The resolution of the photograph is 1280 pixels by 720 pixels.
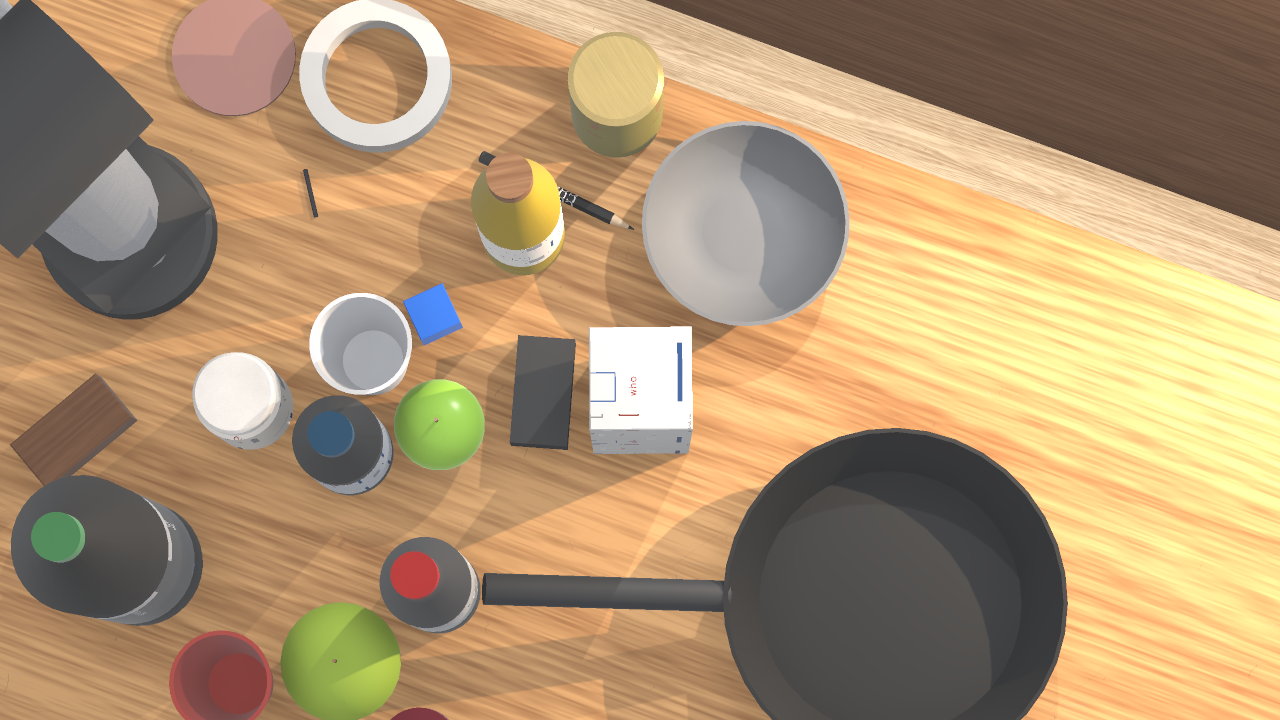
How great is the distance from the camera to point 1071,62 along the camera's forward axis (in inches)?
107.14

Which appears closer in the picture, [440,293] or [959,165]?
[440,293]

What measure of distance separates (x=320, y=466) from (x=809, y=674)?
0.379 m

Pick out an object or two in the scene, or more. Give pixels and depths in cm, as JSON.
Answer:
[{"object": "bottle", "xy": [430, 585], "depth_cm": 188.3}, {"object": "cup", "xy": [220, 678], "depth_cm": 210.1}]

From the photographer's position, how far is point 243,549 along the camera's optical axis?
211.6 cm

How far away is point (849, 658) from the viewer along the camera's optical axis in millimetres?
2103

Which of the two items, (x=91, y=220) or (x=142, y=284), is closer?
(x=91, y=220)

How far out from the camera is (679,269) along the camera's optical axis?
6.972 feet

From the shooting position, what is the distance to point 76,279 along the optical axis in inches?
79.06

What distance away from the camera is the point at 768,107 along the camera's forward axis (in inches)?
120.98

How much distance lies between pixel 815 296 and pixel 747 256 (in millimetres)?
68

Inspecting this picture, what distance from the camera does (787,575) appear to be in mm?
2110

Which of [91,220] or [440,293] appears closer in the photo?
[91,220]

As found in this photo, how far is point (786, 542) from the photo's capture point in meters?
2.113

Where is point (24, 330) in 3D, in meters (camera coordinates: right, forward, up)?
(-0.442, 2.136, 0.021)

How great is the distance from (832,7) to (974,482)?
85.4 centimetres

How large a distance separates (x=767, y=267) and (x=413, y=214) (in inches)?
10.17

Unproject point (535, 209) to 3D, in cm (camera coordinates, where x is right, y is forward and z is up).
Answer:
(-6.9, 197.4, 10.0)
